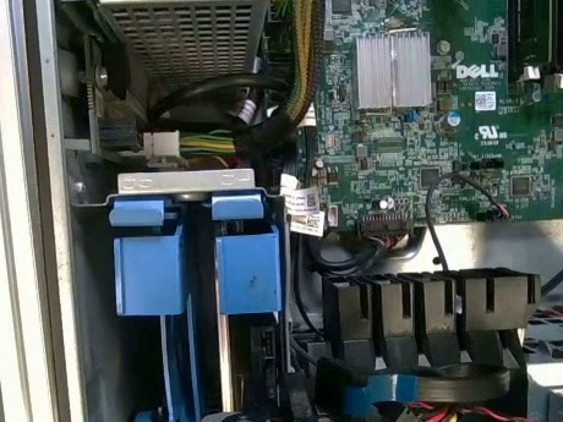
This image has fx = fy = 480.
The camera sees the disk at pixel (249, 272) at a depth of 160 mm.
Looking at the surface at (253, 141) and the surface at (561, 26), the camera sits closer to the surface at (253, 141).
Going straight from the surface at (561, 26) to the disk at pixel (249, 272) covers 254 mm.
The direct distance between the surface at (212, 55) and the surface at (118, 17) works out to 54 mm.
